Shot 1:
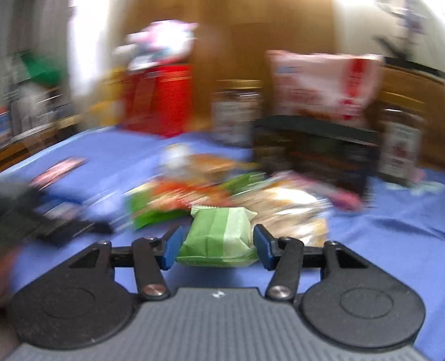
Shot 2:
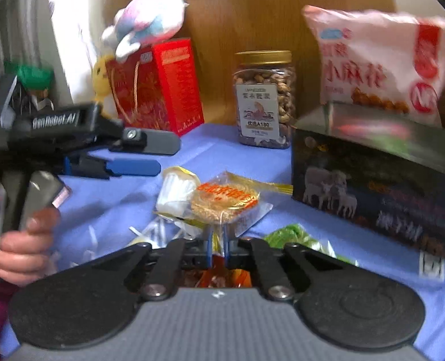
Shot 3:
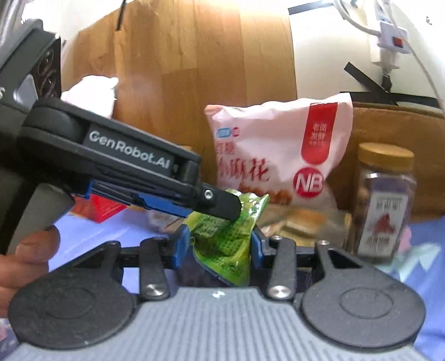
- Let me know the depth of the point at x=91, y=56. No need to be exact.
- It's 44cm away.
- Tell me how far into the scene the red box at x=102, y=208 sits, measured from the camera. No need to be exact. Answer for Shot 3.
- That's 43cm.
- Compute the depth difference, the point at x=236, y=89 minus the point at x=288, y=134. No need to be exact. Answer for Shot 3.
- Just about 6cm.
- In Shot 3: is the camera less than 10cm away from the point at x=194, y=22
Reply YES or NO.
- NO
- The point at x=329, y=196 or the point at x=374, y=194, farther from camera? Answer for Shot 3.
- The point at x=329, y=196 is deeper.
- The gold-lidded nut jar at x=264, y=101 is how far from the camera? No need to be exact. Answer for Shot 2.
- 29cm from the camera.
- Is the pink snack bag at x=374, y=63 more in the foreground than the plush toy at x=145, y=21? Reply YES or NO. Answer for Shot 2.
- YES
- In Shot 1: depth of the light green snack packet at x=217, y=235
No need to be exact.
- That's 13cm.
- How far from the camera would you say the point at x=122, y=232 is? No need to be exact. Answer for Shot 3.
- I'd say 38cm.
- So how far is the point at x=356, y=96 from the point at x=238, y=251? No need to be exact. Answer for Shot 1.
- Best guess: 37cm.
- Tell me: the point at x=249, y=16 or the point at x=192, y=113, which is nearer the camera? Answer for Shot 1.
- The point at x=249, y=16 is in front.
